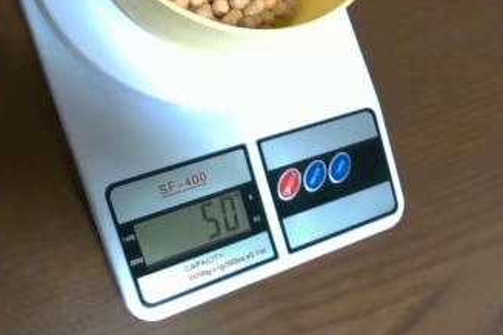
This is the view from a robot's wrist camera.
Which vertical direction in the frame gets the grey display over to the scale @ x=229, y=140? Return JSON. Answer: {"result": "up"}
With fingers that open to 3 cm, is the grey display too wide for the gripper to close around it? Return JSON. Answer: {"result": false}
